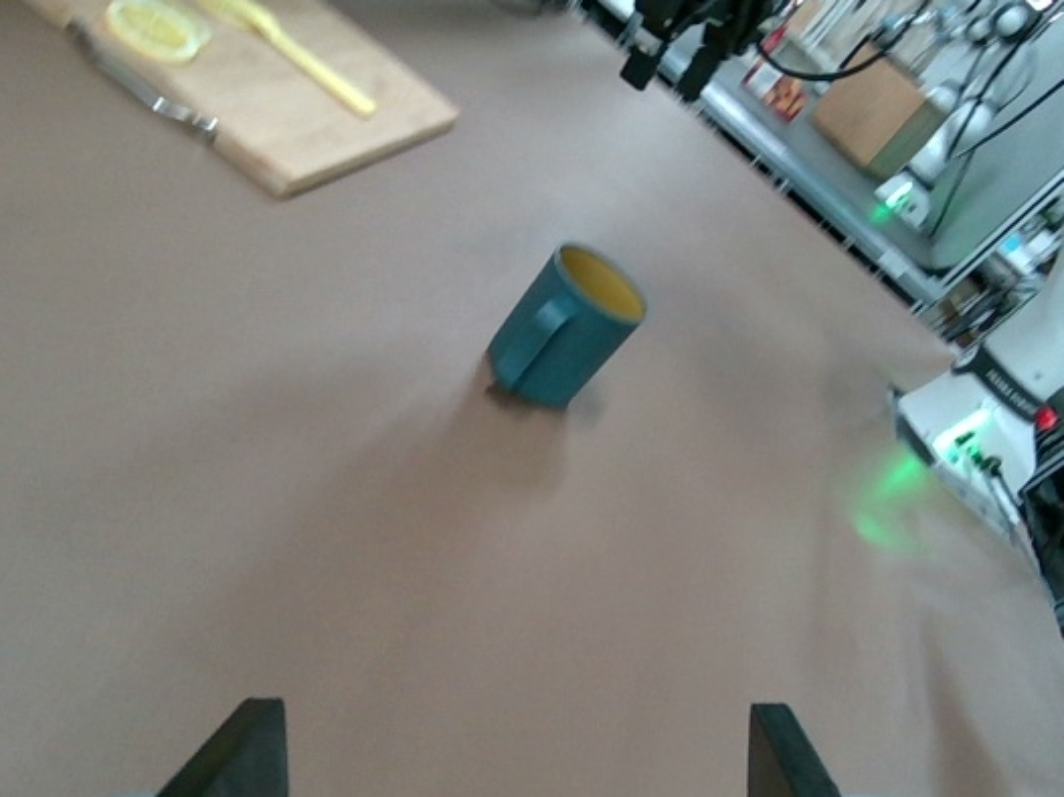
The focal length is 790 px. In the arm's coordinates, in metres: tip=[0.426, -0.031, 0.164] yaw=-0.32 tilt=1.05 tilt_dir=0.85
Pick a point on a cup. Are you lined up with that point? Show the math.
Cup: at (563, 322)
Spot straight below the gripper: below the image
Gap right in the image ≈ 0.088 m
Gap up in the image ≈ 0.351 m
Image right, in the arm's axes = (cos(yaw), sin(yaw)) = (cos(-0.32), sin(-0.32)) = (0.949, -0.315)
Image up, in the arm's axes = (-sin(yaw), cos(yaw)) = (0.315, 0.949)
Move = gap right × image right + gap up × image up = 0.088 × (0.949, -0.315) + 0.351 × (0.315, 0.949) = (0.194, 0.305) m
Goal = tip + move = (0.426, -0.031) + (0.194, 0.305) = (0.620, 0.274) m
Distance to move = √(0.194² + 0.305²) = 0.361 m
Lined up (within 0.02 m)? 0.361 ≥ 0.02, so no
